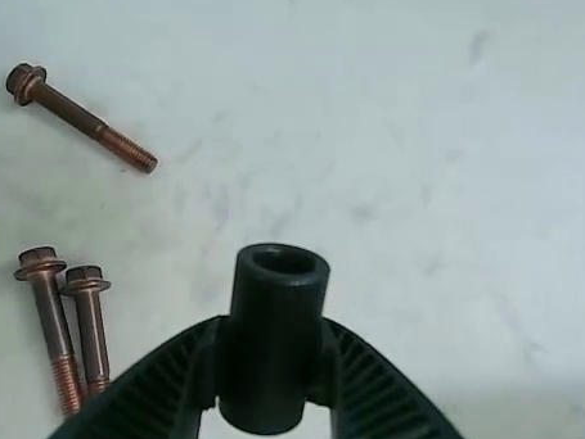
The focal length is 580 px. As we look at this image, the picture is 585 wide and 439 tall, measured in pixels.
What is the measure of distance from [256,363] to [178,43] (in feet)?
0.718

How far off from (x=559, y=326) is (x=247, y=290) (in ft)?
0.749

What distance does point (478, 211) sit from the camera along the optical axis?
30.3 centimetres

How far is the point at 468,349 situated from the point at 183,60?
0.657 feet

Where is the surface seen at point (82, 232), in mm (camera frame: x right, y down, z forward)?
(-93, 6, 257)

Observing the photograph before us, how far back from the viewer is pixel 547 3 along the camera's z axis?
36.1 cm

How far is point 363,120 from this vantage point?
0.305 m

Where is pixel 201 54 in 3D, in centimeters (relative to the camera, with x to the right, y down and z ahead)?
(-4.6, -8.4, 29.8)

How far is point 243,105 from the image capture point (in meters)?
0.293

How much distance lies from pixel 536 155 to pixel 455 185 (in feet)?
0.178

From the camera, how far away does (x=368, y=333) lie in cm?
26.9

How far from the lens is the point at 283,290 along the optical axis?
0.382 feet

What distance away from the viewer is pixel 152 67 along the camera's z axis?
29.0 centimetres

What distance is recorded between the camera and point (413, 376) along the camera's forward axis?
0.877 ft

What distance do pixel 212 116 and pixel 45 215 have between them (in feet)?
0.299

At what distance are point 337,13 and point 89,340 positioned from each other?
215mm

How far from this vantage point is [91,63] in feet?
0.932

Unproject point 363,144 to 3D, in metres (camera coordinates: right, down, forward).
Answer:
(0.036, -0.039, 0.301)
